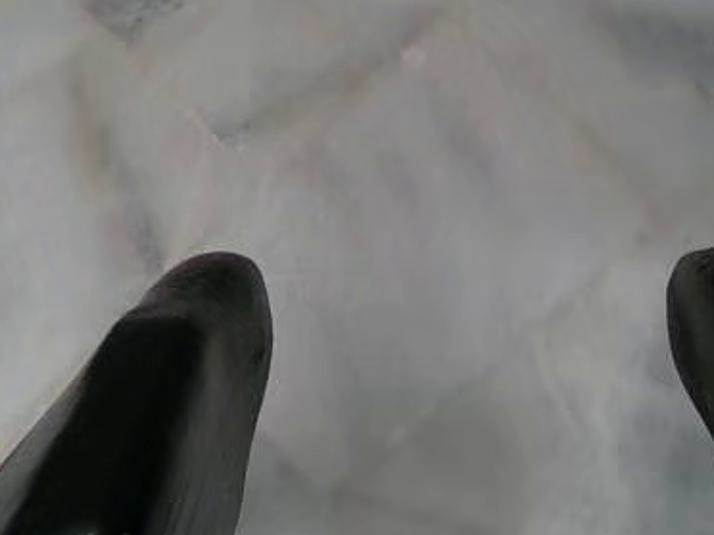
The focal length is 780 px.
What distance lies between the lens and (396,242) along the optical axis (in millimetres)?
693

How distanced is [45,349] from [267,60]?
352mm

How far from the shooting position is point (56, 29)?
0.825 meters

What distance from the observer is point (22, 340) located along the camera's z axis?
755mm

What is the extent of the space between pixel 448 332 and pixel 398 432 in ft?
0.308

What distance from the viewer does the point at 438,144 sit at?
71.0 cm

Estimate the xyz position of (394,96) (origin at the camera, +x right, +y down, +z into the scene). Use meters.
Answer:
(0.036, -0.160, 0.733)

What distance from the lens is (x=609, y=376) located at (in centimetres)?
63.8

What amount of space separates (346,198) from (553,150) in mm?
191

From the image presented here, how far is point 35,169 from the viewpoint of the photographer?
2.612 feet

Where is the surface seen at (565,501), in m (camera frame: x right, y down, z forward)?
(0.167, 0.187, 0.623)

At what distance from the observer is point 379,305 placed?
2.244ft

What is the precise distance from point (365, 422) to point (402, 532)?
0.303ft

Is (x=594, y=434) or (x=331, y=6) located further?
(x=331, y=6)

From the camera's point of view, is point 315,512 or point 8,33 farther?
point 8,33

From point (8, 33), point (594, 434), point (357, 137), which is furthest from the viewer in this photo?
point (8, 33)

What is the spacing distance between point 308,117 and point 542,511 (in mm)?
407

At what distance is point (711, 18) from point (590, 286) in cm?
31.6

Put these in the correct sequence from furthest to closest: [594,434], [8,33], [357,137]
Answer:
1. [8,33]
2. [357,137]
3. [594,434]

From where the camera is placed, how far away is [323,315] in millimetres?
692

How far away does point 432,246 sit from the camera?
686mm

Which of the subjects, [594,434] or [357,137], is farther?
[357,137]

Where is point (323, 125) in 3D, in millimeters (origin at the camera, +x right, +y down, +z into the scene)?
(-31, -133, 737)
